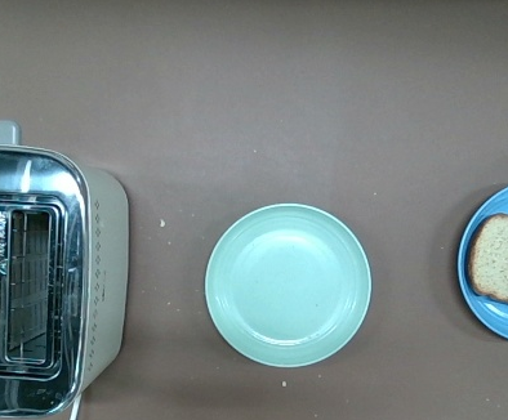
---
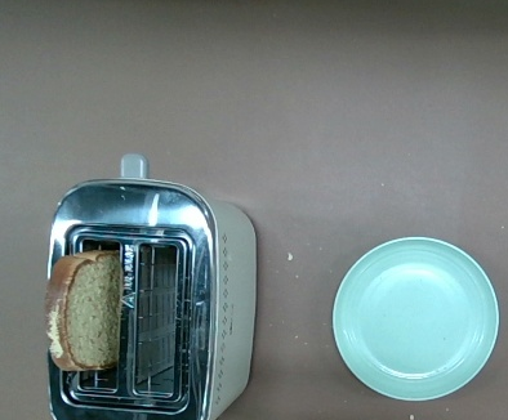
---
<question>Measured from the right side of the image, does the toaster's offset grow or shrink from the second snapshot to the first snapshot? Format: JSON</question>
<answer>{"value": "grow"}</answer>
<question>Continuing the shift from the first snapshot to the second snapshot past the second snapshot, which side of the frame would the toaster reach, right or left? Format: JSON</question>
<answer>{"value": "right"}</answer>
